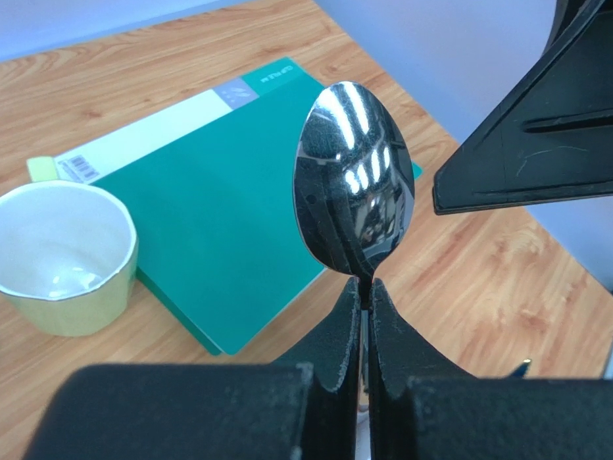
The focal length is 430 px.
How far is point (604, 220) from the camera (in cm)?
65.3
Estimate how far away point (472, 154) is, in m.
0.14
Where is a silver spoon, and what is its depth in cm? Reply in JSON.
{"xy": [356, 193], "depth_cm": 11.8}
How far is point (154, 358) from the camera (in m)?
0.35
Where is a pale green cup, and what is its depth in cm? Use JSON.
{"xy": [53, 257], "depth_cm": 32.2}
